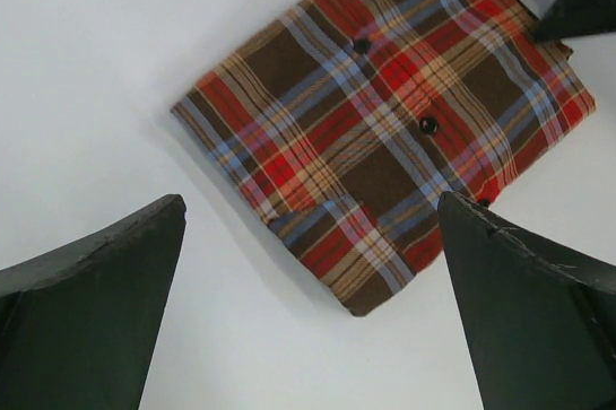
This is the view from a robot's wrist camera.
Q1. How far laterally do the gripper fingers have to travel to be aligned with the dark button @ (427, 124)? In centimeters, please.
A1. Best guess: 8.7 cm to the right.

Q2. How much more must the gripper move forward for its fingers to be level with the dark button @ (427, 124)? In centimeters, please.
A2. 14.3 cm more.

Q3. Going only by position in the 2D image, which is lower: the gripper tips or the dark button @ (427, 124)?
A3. The gripper tips are lower in the 2D image.

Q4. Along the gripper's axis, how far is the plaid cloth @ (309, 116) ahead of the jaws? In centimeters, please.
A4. 15.0 cm more.

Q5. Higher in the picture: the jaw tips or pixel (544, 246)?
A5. The jaw tips are higher in the picture.

